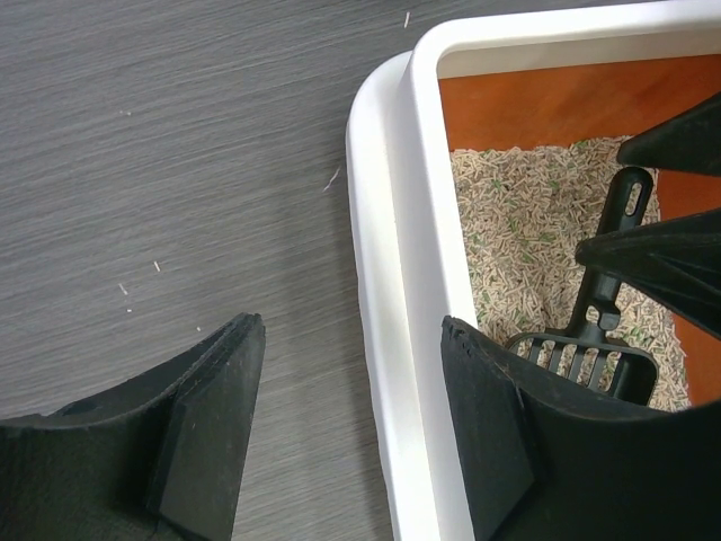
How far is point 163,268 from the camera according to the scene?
0.345 m

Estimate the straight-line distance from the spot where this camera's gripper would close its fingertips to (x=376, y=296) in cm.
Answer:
8.5

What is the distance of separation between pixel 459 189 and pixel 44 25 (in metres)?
0.369

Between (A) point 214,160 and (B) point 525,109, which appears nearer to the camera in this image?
(B) point 525,109

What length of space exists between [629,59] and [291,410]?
0.325 metres

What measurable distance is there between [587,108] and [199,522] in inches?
13.53

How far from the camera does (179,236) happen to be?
0.349m

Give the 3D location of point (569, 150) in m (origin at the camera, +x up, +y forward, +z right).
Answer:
(0.101, 0.363, 0.172)

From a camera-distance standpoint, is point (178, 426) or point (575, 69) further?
point (575, 69)

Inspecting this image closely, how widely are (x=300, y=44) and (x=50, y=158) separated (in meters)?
0.224

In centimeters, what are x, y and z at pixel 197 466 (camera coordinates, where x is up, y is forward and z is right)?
(-3.9, 8.8, -3.3)

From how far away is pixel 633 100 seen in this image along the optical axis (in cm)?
31.1

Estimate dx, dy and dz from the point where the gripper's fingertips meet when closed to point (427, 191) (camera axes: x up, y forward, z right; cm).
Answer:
(5.4, 4.3, 3.2)

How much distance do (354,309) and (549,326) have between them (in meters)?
0.150

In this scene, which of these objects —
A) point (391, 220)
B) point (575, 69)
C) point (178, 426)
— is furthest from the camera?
point (575, 69)

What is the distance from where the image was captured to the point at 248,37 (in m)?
0.372

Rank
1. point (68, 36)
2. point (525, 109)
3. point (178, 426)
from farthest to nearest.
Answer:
point (68, 36), point (525, 109), point (178, 426)

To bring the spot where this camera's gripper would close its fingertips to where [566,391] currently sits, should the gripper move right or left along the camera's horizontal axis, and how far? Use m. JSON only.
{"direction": "right", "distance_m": 0.042}

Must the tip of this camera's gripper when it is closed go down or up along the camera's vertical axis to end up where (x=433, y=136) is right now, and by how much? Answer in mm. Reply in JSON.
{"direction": "up", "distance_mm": 78}

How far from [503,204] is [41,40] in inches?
15.84

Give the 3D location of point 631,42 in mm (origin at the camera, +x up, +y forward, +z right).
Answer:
(120, 227, 140)

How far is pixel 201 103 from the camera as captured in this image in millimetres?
363

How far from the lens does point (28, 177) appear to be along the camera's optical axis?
0.348 metres

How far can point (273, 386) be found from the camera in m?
0.340

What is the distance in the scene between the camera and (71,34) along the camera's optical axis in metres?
0.364

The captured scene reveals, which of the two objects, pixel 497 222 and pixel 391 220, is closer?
pixel 391 220

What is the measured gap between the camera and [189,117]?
0.361m
